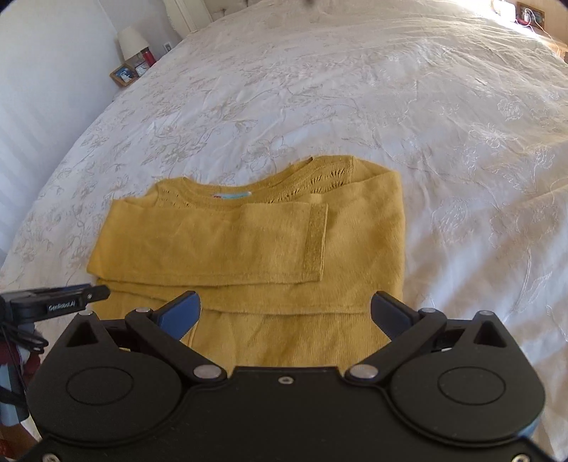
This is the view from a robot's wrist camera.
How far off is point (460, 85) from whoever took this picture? roughly 0.339 meters
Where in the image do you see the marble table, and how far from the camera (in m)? I don't see the marble table anywhere in the frame.
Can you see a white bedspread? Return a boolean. true
